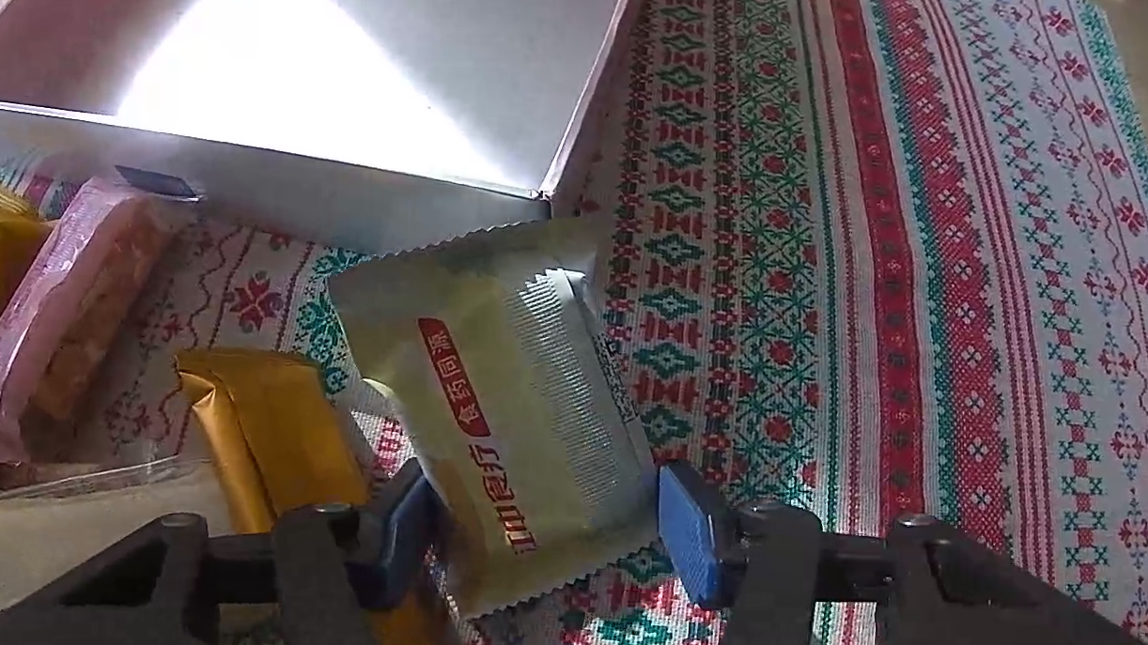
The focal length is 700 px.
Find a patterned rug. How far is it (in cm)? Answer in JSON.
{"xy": [892, 267], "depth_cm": 19.5}
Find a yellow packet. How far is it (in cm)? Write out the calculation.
Location: (481, 330)
Edge pixels: (454, 240), (576, 577)
Span in the image = sqrt((576 - 454)^2 + (577 - 240)^2) = 358 px
Real span ≈ 6.9 cm
Distance from the camera = focal length * real span / span in the image = 700 * 6.9 / 358 = 13.5 cm
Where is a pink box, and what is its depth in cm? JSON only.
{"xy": [355, 34], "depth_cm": 24.3}
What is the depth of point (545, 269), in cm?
13.5
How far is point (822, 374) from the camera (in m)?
0.181
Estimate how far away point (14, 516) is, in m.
0.119
